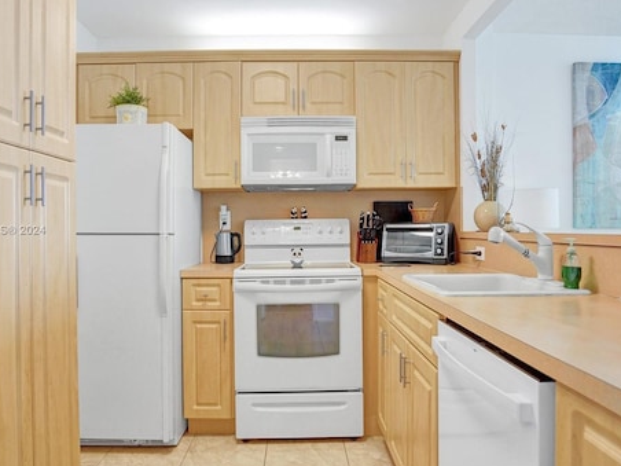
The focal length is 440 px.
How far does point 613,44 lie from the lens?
308 centimetres

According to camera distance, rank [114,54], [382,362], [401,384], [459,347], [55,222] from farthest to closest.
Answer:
[114,54]
[382,362]
[401,384]
[55,222]
[459,347]

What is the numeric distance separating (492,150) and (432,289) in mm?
1131

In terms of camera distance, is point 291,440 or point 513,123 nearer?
point 291,440

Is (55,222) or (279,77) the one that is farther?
(279,77)

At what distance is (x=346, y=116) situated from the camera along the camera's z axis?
9.28ft

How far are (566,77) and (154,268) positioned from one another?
118 inches

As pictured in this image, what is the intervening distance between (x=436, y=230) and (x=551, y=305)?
4.84 ft

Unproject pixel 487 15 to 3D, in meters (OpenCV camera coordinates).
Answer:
(0.98, -1.20, 2.42)

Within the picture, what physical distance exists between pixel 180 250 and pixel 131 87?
114 cm

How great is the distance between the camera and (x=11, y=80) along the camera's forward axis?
1196mm

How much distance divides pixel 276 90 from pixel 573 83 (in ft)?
6.75

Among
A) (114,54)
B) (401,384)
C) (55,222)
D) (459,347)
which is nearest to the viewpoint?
(459,347)

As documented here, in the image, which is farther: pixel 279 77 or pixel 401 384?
pixel 279 77

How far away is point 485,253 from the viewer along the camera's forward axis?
2.45m

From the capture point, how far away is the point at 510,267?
83.0 inches

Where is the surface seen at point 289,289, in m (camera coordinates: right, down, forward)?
(-0.12, 0.31, 2.42)

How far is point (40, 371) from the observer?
52.7 inches

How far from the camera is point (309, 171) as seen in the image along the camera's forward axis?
2785 millimetres

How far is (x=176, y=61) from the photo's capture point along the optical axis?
2796 mm

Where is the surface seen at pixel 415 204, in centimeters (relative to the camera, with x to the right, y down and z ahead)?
(76, -21, 316)

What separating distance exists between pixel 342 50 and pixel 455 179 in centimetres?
112

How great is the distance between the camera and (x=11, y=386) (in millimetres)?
1200
